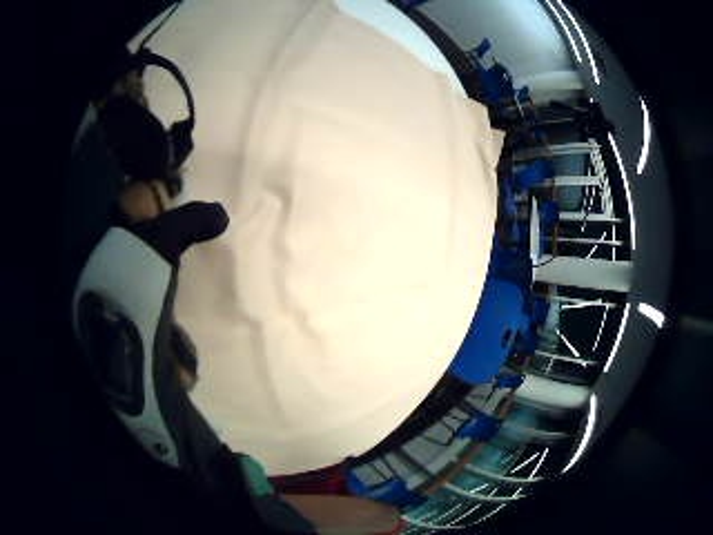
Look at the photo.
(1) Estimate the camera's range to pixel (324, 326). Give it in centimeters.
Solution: 15.2
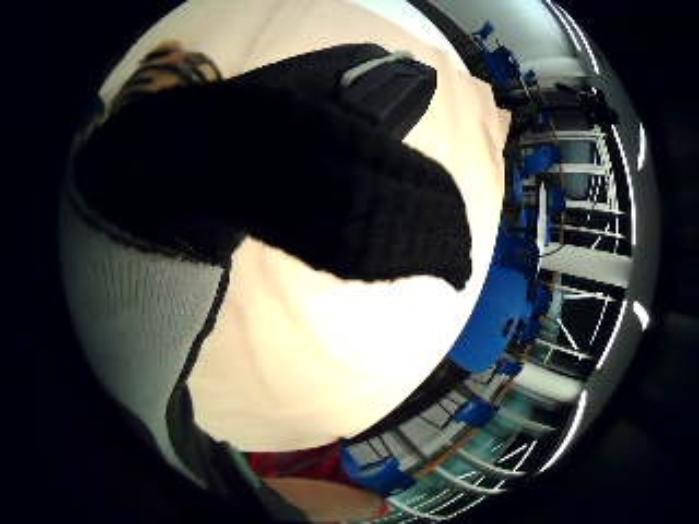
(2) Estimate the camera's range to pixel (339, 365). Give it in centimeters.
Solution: 17.8
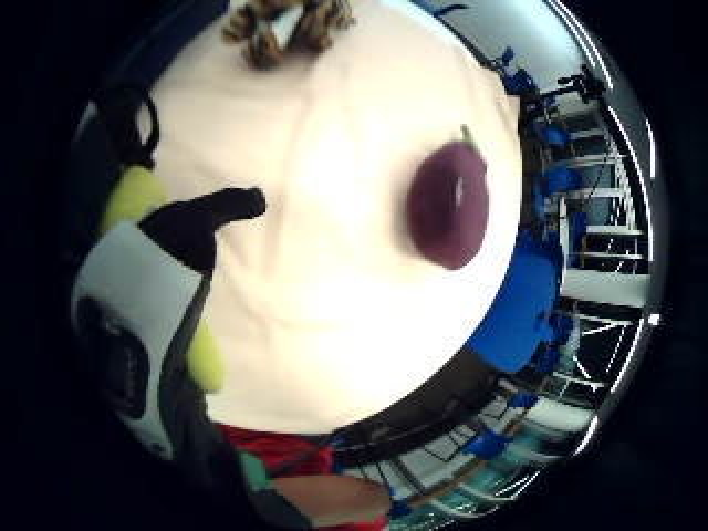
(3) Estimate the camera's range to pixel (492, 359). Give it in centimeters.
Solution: 40.1
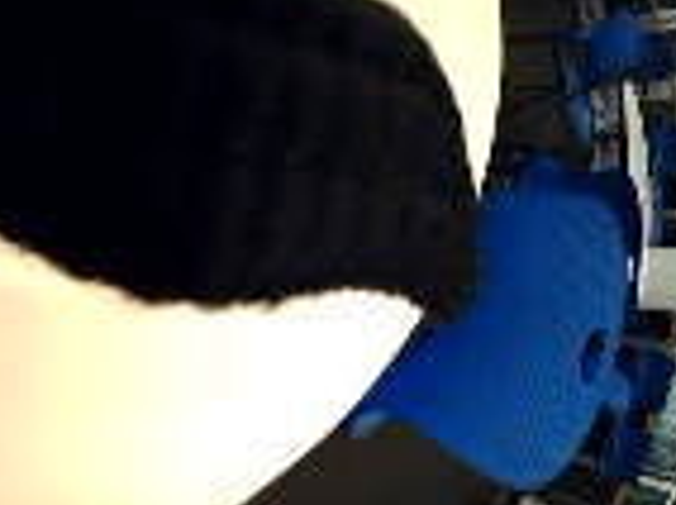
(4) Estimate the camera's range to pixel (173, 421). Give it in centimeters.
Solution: 14.8
